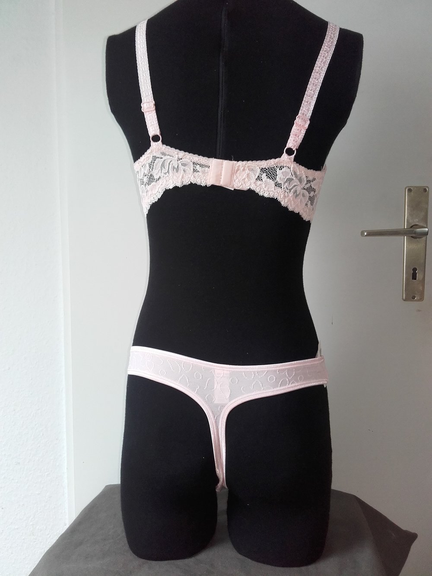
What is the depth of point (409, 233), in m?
0.934
